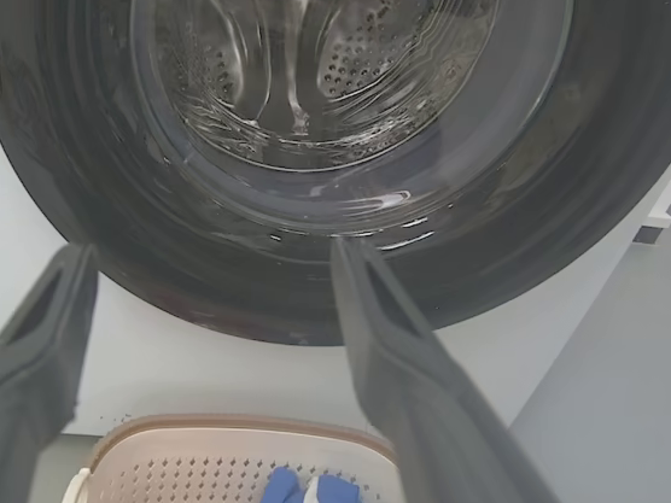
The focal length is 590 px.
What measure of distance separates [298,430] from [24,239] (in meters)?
0.30

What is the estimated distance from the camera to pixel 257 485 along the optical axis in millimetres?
583

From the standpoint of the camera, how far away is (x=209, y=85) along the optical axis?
1.506 feet

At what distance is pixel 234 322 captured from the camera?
1.649 feet

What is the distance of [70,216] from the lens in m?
0.42

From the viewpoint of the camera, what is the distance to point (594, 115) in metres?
0.46

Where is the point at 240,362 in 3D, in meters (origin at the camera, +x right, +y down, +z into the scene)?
(-0.095, 0.109, 0.585)

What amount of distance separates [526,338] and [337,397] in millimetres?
199

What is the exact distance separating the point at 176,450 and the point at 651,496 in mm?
621

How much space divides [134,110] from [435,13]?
24.0cm

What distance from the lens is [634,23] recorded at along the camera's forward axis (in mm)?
417

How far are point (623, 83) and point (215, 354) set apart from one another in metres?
0.41

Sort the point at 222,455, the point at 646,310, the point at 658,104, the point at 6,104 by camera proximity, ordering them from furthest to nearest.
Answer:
the point at 646,310, the point at 222,455, the point at 658,104, the point at 6,104

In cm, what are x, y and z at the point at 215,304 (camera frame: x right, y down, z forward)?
(-10.1, 4.5, 49.0)

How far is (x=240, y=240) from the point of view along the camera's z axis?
482 millimetres

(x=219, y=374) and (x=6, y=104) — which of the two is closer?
(x=6, y=104)

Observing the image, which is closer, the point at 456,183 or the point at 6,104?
the point at 6,104

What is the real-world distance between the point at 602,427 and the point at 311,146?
25.45 inches

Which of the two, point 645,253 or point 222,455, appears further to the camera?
point 645,253

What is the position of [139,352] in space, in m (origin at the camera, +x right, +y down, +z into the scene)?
(-0.189, 0.098, 0.557)

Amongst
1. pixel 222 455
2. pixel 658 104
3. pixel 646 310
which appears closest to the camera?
pixel 658 104

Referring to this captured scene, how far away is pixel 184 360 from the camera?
1.872 feet

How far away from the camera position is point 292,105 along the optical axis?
48.7 cm
